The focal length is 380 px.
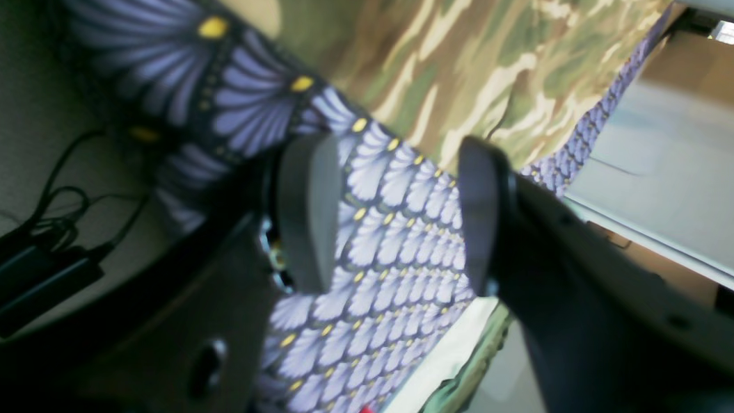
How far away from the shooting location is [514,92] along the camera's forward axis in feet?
0.63

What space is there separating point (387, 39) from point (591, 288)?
0.09 meters

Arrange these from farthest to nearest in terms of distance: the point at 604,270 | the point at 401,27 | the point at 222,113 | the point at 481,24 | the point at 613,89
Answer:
the point at 613,89
the point at 481,24
the point at 401,27
the point at 222,113
the point at 604,270

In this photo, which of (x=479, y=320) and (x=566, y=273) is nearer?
(x=566, y=273)

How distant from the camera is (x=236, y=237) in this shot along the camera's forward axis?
7.8 cm

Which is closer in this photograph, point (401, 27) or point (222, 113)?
point (222, 113)

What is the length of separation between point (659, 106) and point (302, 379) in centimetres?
77.0

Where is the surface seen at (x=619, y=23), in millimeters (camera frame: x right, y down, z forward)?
(214, -155, 299)

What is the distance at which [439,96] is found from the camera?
0.15 metres

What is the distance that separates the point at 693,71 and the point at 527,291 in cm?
92.0

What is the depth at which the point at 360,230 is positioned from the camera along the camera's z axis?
157 millimetres

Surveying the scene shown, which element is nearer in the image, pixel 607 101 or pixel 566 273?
pixel 566 273

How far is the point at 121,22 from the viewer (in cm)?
6.9

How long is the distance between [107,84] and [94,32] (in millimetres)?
10

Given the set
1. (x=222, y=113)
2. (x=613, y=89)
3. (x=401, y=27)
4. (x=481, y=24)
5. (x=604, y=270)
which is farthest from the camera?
(x=613, y=89)

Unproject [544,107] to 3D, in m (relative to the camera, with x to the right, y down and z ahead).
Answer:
(0.120, -0.067, 0.245)

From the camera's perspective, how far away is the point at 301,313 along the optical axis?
15.6cm

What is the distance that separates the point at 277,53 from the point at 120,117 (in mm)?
35

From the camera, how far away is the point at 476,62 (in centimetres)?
15.8

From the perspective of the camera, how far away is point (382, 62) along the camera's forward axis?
0.12 metres

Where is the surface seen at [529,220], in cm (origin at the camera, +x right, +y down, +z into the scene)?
(3.5, 0.3, 7.8)

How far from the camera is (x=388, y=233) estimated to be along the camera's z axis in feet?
0.59

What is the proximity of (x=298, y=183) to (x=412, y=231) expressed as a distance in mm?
125
